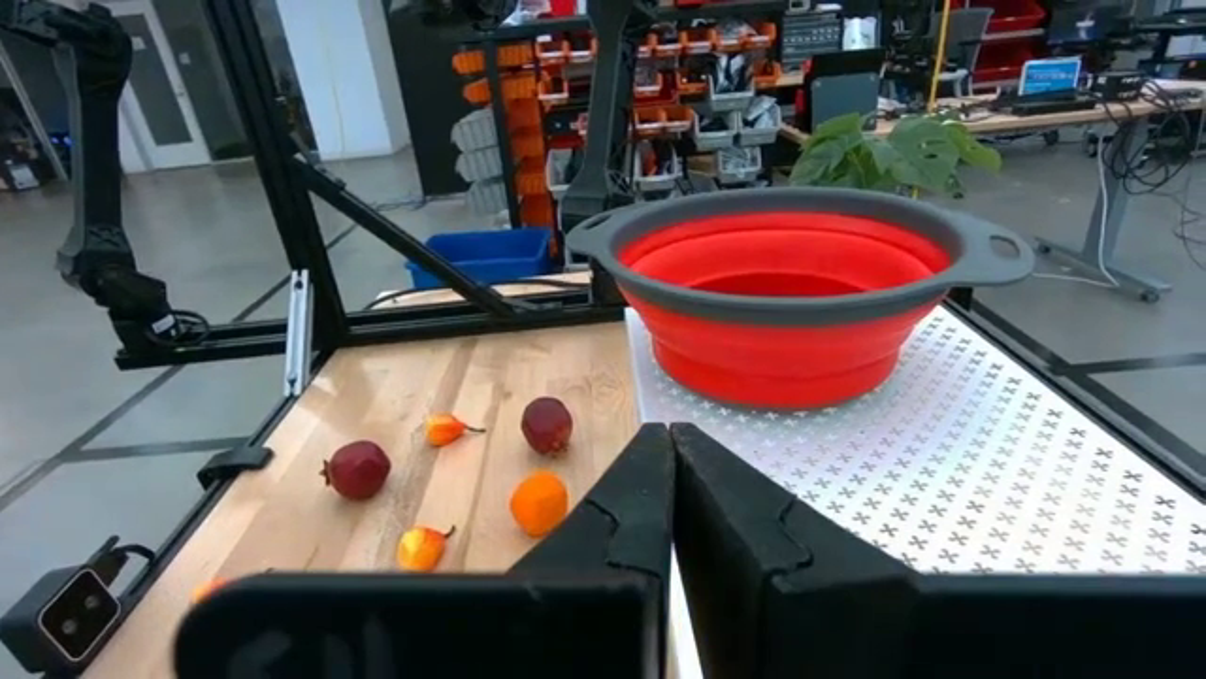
Estimate the dark red fruit near (358, 464)'s real width, not how big it looks in the image. Tell me briefly.
For the dark red fruit near (358, 464), the width is 4.7 centimeters.
